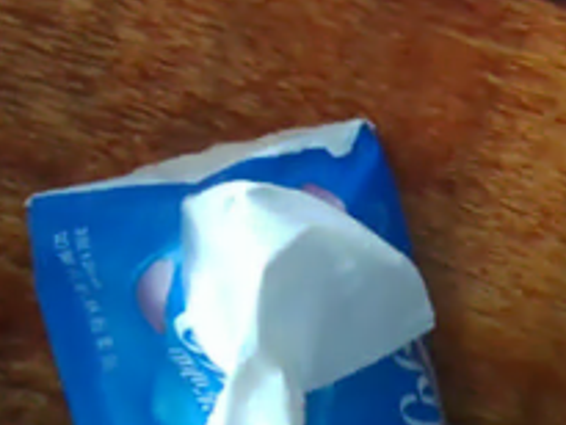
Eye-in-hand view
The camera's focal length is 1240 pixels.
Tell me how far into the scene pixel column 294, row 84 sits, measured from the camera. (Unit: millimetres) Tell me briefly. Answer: Looks like 359 millimeters.
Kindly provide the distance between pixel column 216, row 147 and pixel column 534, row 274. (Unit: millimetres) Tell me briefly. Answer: roughly 96 millimeters
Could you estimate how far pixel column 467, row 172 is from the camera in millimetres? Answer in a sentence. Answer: Pixel column 467, row 172 sits about 351 millimeters away.
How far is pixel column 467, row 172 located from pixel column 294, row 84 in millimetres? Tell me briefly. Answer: About 56 millimeters.
